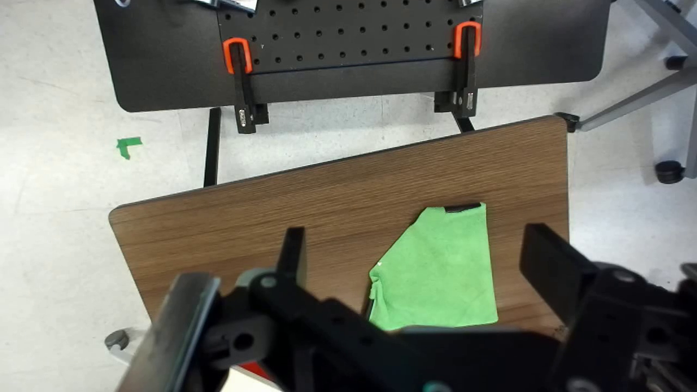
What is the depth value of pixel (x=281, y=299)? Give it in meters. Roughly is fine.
0.11 meters

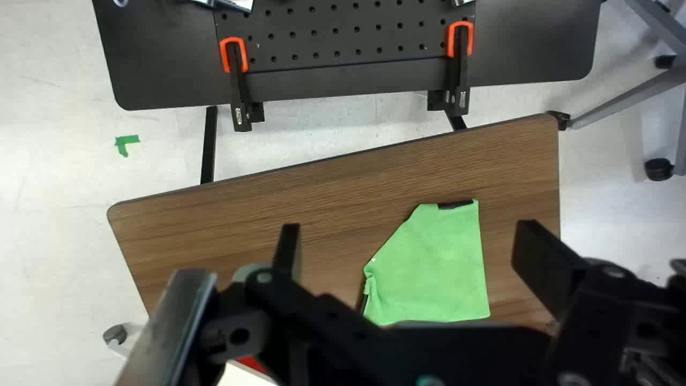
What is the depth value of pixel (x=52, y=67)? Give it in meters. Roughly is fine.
1.19 meters

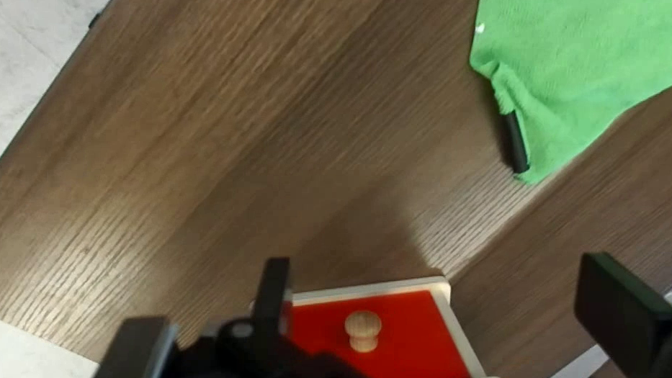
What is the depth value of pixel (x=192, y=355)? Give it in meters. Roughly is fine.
0.11 meters

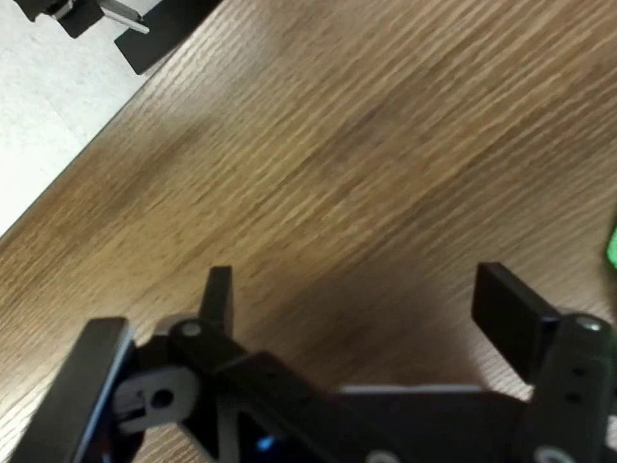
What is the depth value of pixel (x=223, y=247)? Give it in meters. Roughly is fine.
0.21 meters

